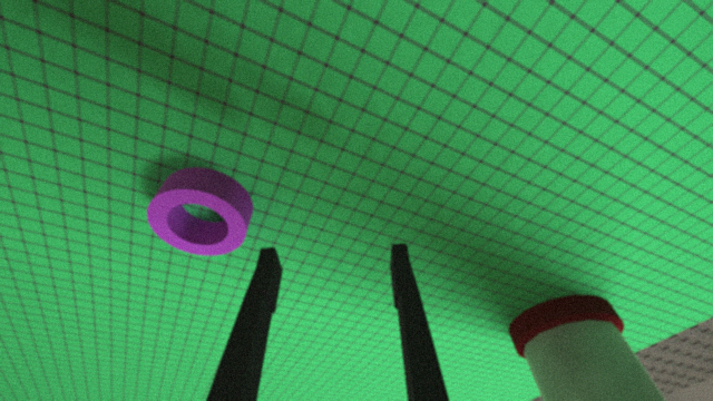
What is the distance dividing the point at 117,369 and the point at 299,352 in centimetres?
18.9

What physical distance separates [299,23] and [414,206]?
0.118 m

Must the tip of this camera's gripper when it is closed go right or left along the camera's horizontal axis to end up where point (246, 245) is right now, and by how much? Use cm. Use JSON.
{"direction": "left", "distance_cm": 6.5}

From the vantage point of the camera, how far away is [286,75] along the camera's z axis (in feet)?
0.474

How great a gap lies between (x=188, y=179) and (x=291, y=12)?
95mm

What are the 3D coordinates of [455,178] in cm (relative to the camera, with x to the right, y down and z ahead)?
(5.7, -1.3, 18.6)

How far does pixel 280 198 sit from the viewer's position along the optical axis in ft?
0.627

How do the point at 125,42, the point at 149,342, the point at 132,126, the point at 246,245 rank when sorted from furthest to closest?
the point at 149,342 > the point at 246,245 > the point at 132,126 > the point at 125,42

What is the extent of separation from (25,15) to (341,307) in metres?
0.247

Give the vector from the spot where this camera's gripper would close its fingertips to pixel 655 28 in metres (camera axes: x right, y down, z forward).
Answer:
(0.136, -0.096, 0.011)

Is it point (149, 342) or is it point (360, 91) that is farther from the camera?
point (149, 342)

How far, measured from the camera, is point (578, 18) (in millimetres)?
134

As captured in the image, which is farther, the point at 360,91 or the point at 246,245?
the point at 246,245

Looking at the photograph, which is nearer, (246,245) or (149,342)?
(246,245)

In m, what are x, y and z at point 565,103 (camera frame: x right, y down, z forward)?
(0.102, -0.048, 0.158)

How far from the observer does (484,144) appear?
0.564 feet

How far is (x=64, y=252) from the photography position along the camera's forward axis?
214mm

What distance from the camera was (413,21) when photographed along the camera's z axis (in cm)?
13.2

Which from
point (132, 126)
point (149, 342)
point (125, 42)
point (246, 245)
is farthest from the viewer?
point (149, 342)

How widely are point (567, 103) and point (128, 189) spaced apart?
0.237 meters

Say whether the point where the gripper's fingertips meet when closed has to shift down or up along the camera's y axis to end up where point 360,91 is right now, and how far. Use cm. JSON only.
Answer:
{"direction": "up", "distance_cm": 7.3}

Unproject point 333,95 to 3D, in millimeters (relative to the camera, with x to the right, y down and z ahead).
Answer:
(-11, -49, 151)

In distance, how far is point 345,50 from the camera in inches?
5.46

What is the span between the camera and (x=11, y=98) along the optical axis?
0.147 metres

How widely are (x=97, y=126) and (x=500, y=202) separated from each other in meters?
0.222

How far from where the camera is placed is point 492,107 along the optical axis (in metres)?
0.158

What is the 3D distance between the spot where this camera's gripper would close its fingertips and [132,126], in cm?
12.1
